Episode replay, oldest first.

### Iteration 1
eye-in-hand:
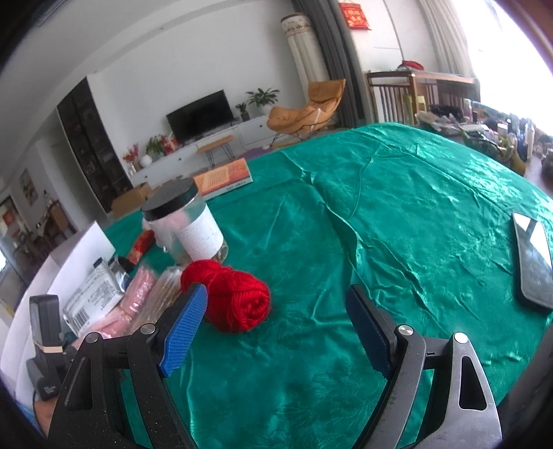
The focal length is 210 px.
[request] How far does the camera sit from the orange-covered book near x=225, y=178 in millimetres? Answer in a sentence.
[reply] The orange-covered book near x=225, y=178 is at a depth of 508 mm.
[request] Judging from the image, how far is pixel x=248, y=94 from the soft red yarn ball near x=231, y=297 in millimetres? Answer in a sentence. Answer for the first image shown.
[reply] Pixel x=248, y=94 and the soft red yarn ball near x=231, y=297 are 2984 mm apart.

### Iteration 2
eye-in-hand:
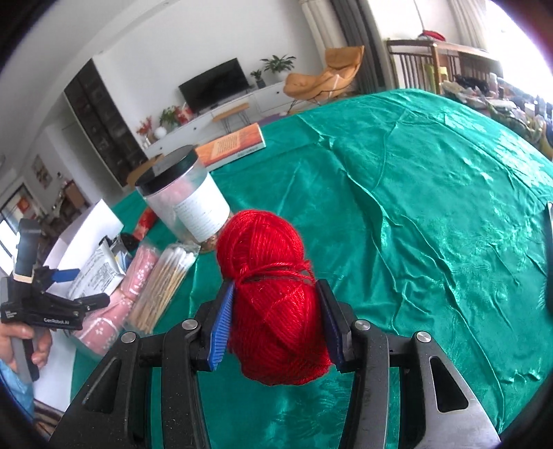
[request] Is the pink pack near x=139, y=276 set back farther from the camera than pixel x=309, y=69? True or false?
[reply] False.
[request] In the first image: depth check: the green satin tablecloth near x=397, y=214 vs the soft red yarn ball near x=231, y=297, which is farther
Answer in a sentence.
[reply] Between the green satin tablecloth near x=397, y=214 and the soft red yarn ball near x=231, y=297, the greater distance from the camera belongs to the green satin tablecloth.
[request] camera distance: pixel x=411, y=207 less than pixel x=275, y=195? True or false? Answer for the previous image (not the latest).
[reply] True.
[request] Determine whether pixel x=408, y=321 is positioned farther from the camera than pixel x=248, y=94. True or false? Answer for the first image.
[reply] False.
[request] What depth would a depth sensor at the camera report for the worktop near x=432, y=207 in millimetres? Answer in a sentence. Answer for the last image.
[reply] Measured from the camera, the worktop near x=432, y=207 is 185 mm away.
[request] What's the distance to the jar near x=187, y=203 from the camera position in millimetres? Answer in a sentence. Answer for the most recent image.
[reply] Looking through the camera, the jar near x=187, y=203 is about 220 mm away.
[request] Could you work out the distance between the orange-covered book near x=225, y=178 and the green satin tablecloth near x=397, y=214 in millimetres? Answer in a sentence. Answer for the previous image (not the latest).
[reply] The straight-line distance between the orange-covered book near x=225, y=178 and the green satin tablecloth near x=397, y=214 is 395 mm.
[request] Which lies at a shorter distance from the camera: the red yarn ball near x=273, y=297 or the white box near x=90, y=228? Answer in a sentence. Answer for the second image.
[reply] Between the red yarn ball near x=273, y=297 and the white box near x=90, y=228, the one closer to the camera is the red yarn ball.
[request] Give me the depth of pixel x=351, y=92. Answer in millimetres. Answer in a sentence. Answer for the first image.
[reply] The range from the camera to pixel x=351, y=92 is 2043 mm.
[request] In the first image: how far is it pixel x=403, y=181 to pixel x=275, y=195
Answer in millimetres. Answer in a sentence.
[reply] From pixel x=403, y=181 to pixel x=275, y=195 it is 242 mm.
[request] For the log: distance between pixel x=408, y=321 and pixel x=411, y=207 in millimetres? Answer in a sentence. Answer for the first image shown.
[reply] Between pixel x=408, y=321 and pixel x=411, y=207, the distance is 181 mm.
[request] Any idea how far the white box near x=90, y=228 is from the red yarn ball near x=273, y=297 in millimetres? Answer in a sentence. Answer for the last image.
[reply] A string stretched from the white box near x=90, y=228 to the red yarn ball near x=273, y=297 would measure 488 mm.
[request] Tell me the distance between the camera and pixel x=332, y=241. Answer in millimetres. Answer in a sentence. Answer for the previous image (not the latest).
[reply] The distance between the camera and pixel x=332, y=241 comes out to 266 mm.
